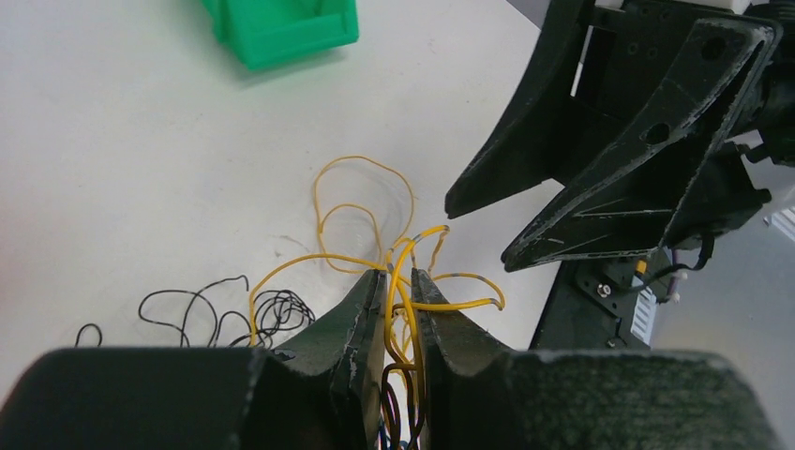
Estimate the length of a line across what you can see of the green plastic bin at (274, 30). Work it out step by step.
Real size ≈ 13.0 cm
Opposite edges: (215, 34), (357, 34)
Size in pixels = 357 − 215 = 142 px
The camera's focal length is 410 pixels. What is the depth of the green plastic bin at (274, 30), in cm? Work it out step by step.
Depth = focal length × real size ÷ size in pixels = 410 × 13.0 ÷ 142 = 37.5 cm
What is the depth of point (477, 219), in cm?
41.5
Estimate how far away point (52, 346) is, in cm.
25.0
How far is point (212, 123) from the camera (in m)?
0.345
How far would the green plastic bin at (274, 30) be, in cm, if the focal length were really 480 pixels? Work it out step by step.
Depth = focal length × real size ÷ size in pixels = 480 × 13.0 ÷ 142 = 43.9 cm
